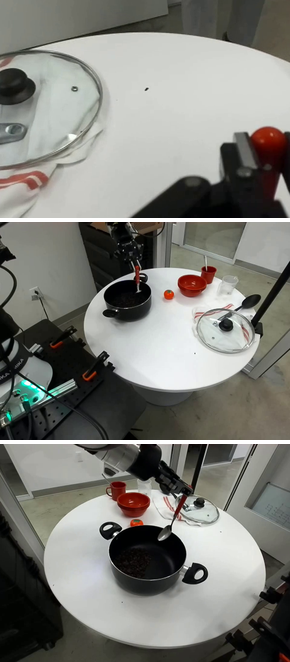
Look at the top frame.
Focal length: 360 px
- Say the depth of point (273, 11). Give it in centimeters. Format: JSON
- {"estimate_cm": 193.2}
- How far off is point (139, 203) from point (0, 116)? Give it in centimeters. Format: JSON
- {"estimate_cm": 23.8}
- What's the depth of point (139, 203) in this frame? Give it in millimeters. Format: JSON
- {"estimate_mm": 457}
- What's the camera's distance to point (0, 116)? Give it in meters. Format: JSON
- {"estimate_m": 0.541}
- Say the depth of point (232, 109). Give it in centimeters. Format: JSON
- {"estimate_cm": 52.7}
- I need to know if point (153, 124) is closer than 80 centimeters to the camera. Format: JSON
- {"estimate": true}
